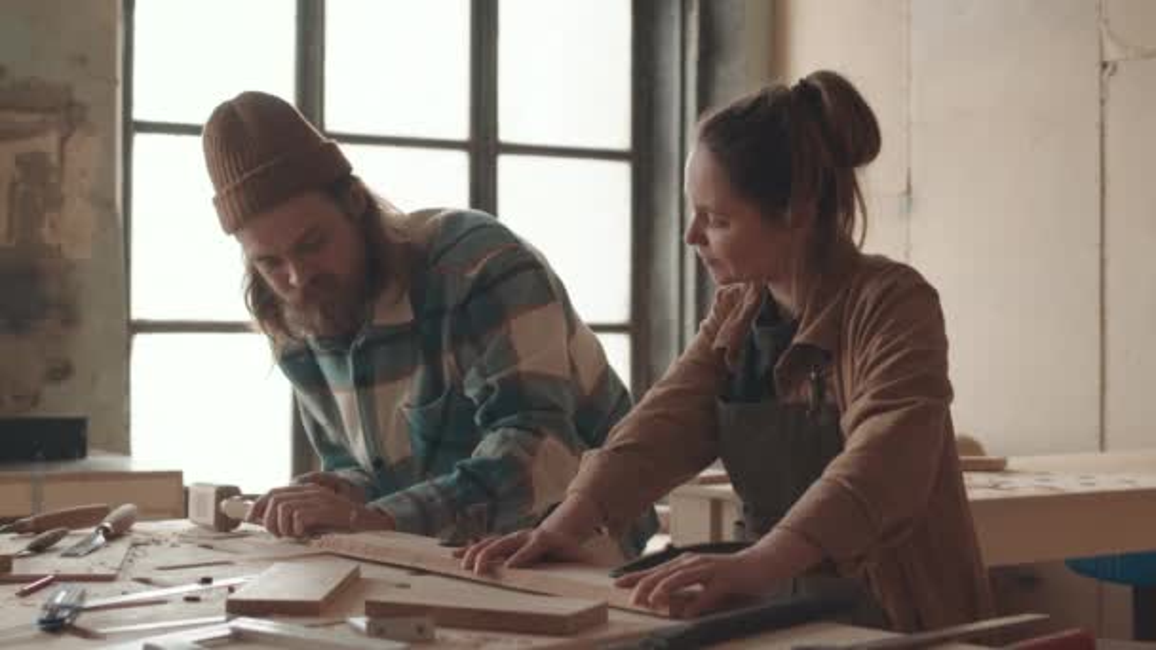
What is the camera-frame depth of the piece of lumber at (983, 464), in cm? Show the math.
Edges: (960, 463), (1007, 463)
Real span parallel to the image plane: about 8.3 cm
Span in the image = 1007 - 960 = 47 px
Focal length: about 2580 px
Depth = focal length * real span / span in the image = 2580 * 8.3 / 47 = 455.6 cm
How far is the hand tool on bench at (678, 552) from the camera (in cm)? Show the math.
Edges: (611, 571), (748, 541)
Real span parallel to the image plane: about 14.8 cm
Span in the image = sqrt((748 - 611)^2 + (571 - 541)^2) = 140 px
Depth = focal length * real span / span in the image = 2580 * 14.8 / 140 = 272.7 cm
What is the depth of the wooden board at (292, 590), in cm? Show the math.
Edges: (226, 611), (358, 565)
Real span parallel to the image plane: about 14.1 cm
Span in the image = sqrt((358 - 226)^2 + (611 - 565)^2) = 140 px
Depth = focal length * real span / span in the image = 2580 * 14.1 / 140 = 259.8 cm
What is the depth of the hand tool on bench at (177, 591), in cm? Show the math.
Edges: (81, 607), (250, 579)
Real span parallel to the image plane: about 17.6 cm
Span in the image = sqrt((250 - 81)^2 + (607 - 579)^2) = 171 px
Depth = focal length * real span / span in the image = 2580 * 17.6 / 171 = 265.5 cm
